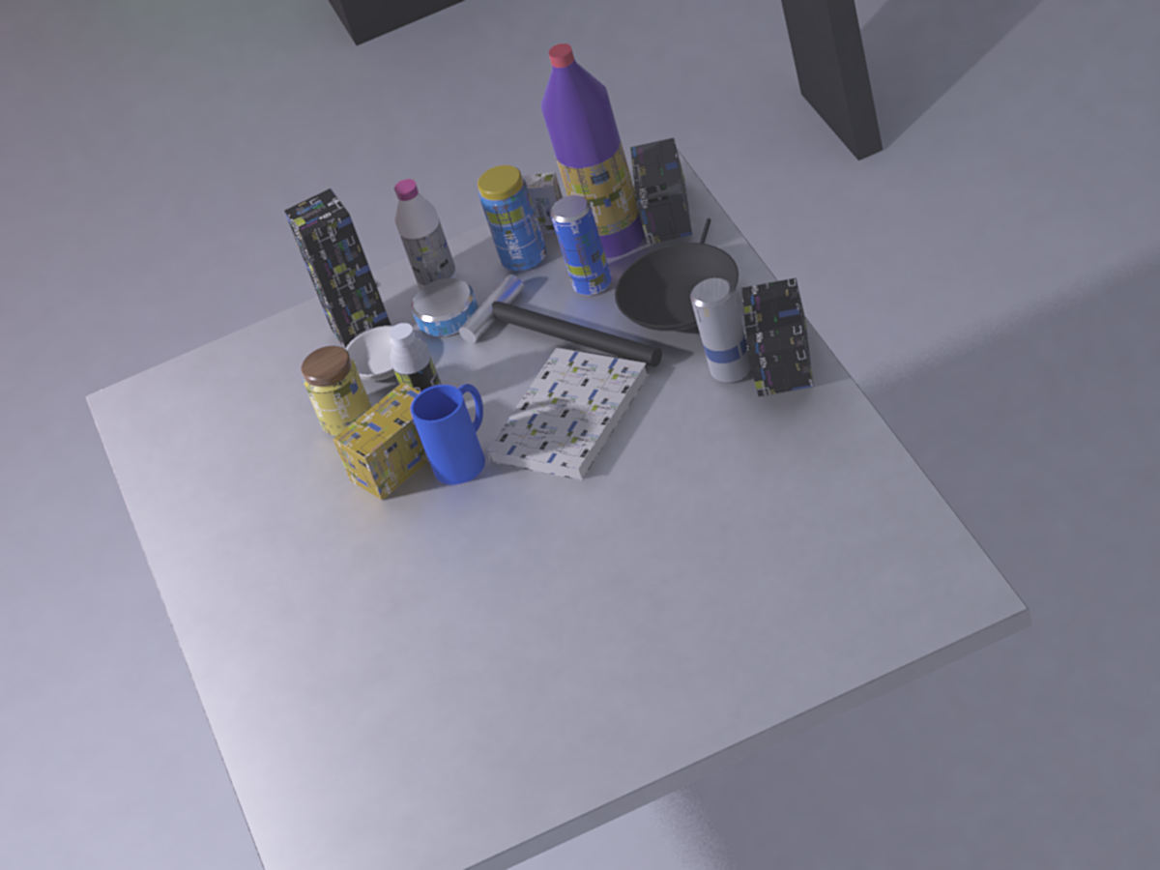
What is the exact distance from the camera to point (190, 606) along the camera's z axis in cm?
318.3

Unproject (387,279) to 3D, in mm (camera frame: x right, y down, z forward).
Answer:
(-263, -212, 3558)

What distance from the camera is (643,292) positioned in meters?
3.40

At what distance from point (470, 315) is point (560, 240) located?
16.3 centimetres

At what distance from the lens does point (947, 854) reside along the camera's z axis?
143.41 inches

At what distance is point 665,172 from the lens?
3464 millimetres

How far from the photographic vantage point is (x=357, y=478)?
325.7cm

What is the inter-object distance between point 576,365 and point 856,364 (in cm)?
119.5

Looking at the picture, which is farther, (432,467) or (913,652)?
(432,467)

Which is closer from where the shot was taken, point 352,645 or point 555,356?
point 352,645

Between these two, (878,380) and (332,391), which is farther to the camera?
(878,380)

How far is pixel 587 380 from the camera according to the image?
3.28 metres

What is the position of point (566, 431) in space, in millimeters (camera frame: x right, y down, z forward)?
(-16, -4, 3223)

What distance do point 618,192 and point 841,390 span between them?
1.437ft

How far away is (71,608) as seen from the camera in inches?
174.01

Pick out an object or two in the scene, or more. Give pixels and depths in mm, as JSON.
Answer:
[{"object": "jar", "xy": [334, 388], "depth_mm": 3284}, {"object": "bottle", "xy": [422, 236], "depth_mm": 3445}]

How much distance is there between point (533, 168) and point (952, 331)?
99.7cm

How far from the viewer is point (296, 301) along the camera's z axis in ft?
16.03
